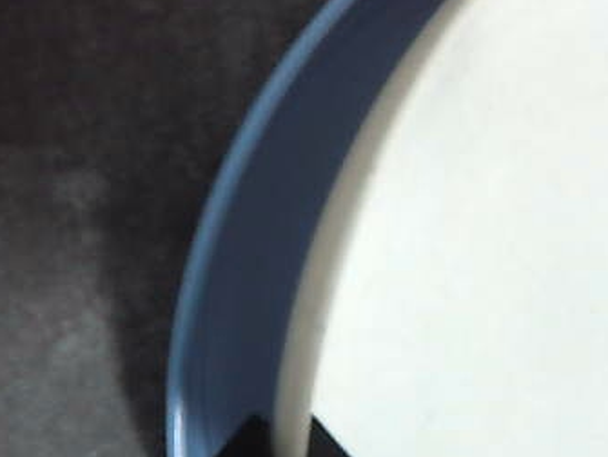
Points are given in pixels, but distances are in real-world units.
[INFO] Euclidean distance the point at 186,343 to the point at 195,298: 9 mm
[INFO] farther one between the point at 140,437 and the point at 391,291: the point at 140,437
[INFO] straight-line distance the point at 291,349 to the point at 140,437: 84 mm
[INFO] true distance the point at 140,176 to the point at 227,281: 26 mm
